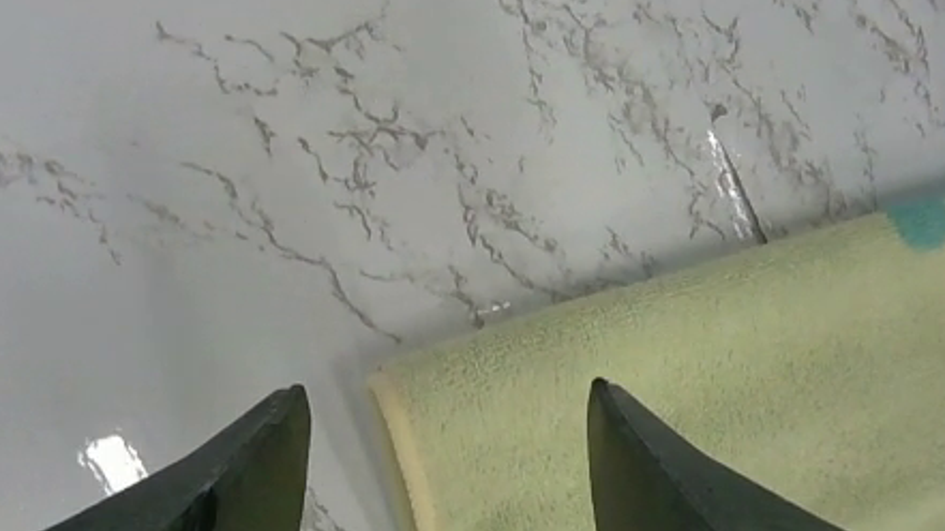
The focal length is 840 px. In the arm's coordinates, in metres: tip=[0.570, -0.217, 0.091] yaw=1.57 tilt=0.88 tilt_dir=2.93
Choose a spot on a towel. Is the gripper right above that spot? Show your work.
Towel: at (905, 367)
Spot straight below the gripper: (377, 357)
Offset right in the image ≈ 0.170 m
Offset up in the image ≈ -0.009 m
Image right, in the arm's axes = (cos(yaw), sin(yaw)) = (cos(1.57), sin(1.57)) = (0.001, 1.000)
Image up, in the arm's axes = (-sin(yaw), cos(yaw)) = (-1.000, 0.001)
Move = offset right × image right + offset up × image up = 0.170 × (0.001, 1.000) + (-0.009) × (-1.000, 0.001) = (0.009, 0.170) m
New position = tip + move = (0.570, -0.217) + (0.009, 0.170) = (0.579, -0.047) m
Length of the move = √(0.009² + 0.170²) = 0.170 m
Lined up (within 0.02 m)? 0.170 ≥ 0.02, so no
